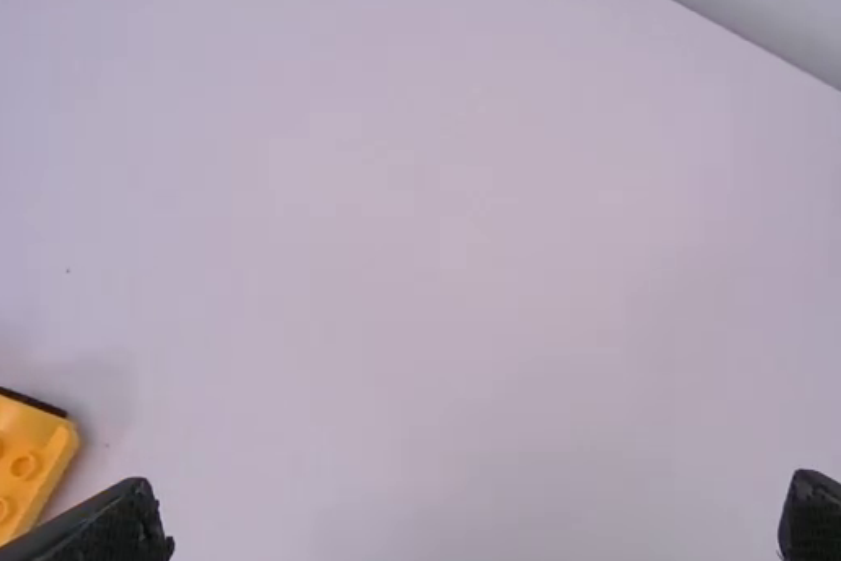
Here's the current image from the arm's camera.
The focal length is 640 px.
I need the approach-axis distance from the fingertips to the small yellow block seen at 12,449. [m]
around 0.11 m
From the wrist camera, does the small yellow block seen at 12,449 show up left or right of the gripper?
left
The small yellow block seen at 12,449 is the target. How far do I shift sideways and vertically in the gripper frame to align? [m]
0.17 m to the left; 0.08 m down
